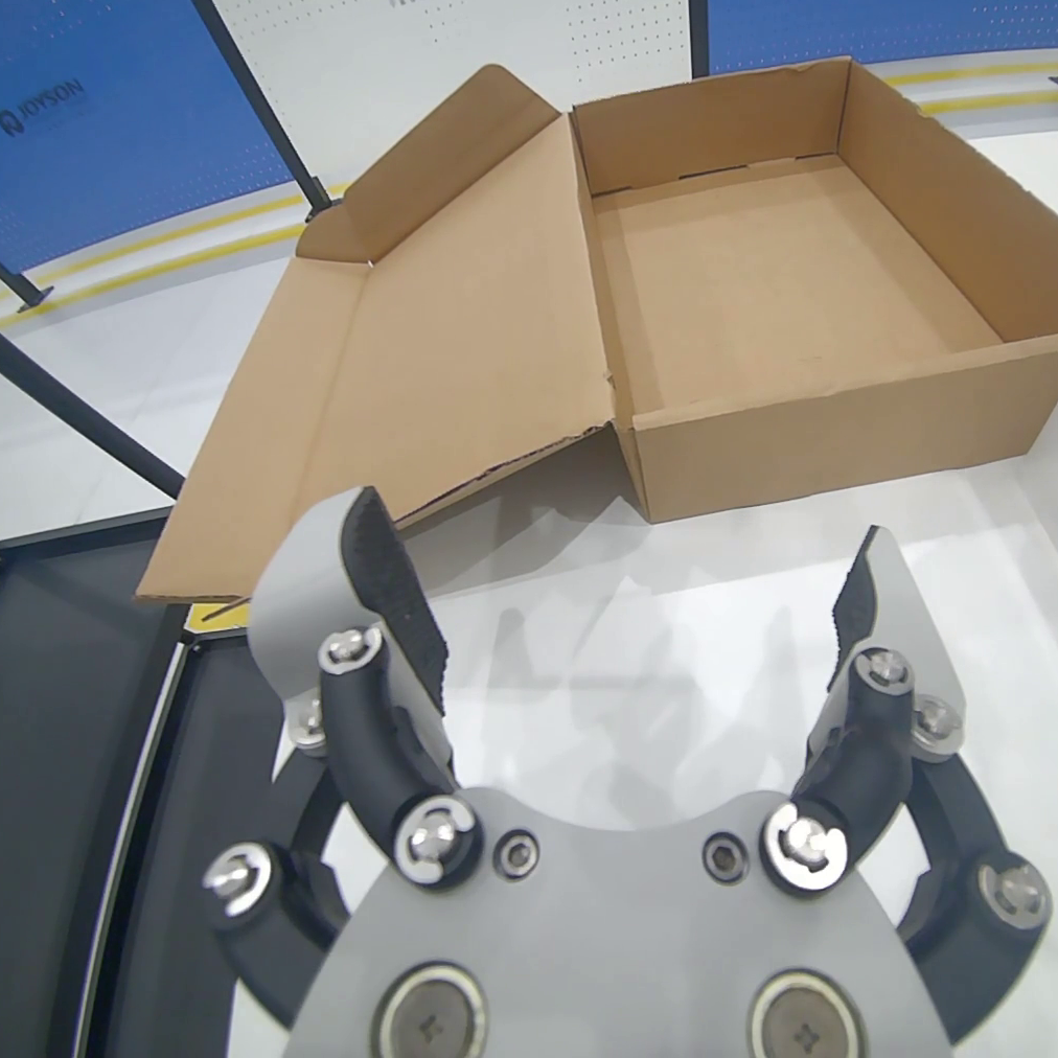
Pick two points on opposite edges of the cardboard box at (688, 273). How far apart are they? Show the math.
Actual size ≈ 47.0 cm
Edge pixels: (246, 352), (1047, 209)
Size in the image = sqrt((1047 - 246)^2 + (352 - 209)^2) = 814 px
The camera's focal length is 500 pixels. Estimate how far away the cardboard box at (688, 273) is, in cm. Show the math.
Depth = focal length * actual size / size in the image = 500 * 47.0 / 814 = 28.9 cm
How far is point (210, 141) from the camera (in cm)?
125.4
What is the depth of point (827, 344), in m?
0.27
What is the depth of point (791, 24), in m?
1.27
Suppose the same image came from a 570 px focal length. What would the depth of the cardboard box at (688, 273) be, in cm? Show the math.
Depth = focal length * actual size / size in the image = 570 * 47.0 / 814 = 32.9 cm
